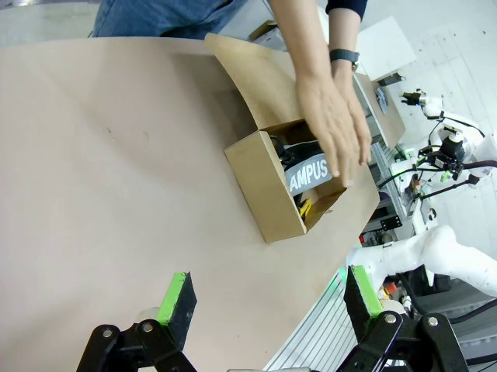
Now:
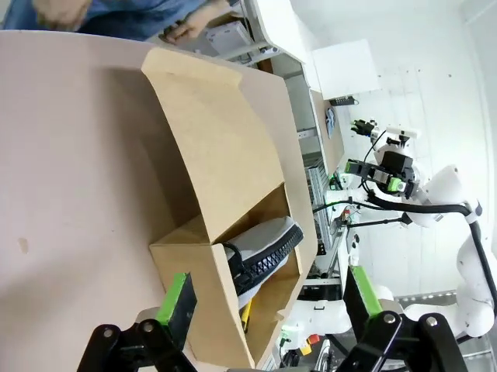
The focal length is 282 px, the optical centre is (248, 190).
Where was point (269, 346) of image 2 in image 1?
[320, 223]
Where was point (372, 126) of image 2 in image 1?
[419, 94]
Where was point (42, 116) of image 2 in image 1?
[150, 78]
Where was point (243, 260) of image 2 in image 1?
[285, 148]
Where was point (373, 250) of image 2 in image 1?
[453, 224]
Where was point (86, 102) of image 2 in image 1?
[173, 72]
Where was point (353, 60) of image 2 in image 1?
[387, 38]
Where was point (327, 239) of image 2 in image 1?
[400, 210]
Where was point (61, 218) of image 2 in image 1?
[168, 127]
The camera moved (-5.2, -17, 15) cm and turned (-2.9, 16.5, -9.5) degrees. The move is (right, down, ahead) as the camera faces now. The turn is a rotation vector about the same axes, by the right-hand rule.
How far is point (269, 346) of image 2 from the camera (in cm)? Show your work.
Same point in image 1: (320, 223)
Lens distortion: too large to triangulate
Depth by eye ≈ 34.1 cm
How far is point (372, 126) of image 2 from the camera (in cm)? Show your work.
Same point in image 1: (419, 94)
Lens distortion: too large to triangulate
Depth by eye ≈ 177.9 cm
